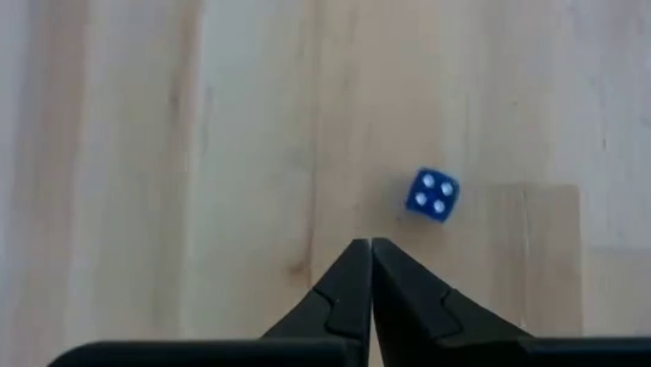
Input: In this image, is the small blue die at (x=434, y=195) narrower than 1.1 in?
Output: Yes.
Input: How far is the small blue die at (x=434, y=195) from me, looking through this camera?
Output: Around 123 mm.
